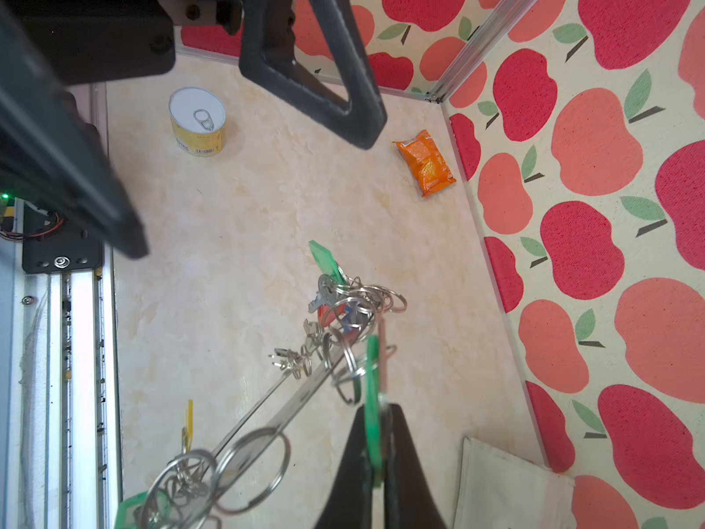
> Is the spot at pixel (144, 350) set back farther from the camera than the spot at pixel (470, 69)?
no
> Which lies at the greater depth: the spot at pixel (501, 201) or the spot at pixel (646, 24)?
The more distant is the spot at pixel (501, 201).
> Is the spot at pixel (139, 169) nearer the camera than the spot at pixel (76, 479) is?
no
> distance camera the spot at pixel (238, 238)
Approximately 49.7 cm.
